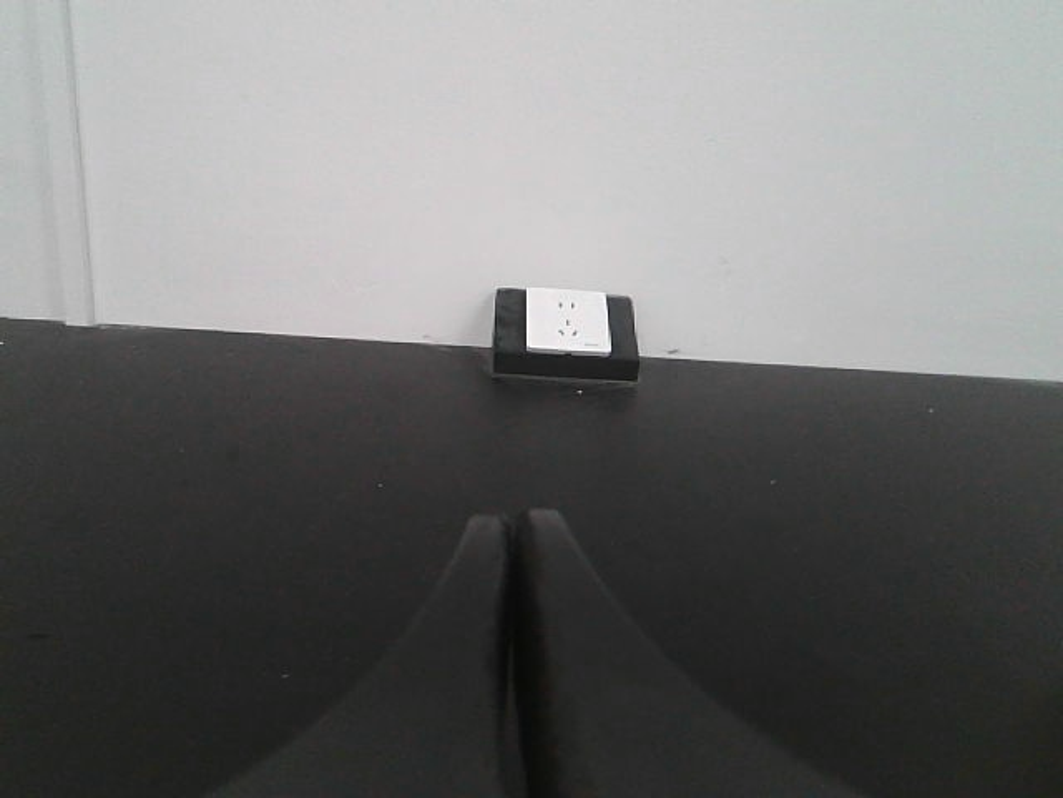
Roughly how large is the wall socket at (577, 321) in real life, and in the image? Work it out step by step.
Physical span ≈ 8.5 cm
Opposite edges: (527, 321), (608, 321)
Span in the image = 608 - 527 = 81 px
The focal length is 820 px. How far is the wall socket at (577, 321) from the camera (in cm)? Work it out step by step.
Depth = focal length · physical span / span in the image = 820 · 8.5 / 81 = 86.0 cm
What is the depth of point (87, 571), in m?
0.454
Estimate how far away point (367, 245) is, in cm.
86.1
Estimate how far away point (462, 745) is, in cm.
6.4
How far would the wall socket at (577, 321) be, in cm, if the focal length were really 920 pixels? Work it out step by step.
Depth = focal length · physical span / span in the image = 920 · 8.5 / 81 = 96.5 cm
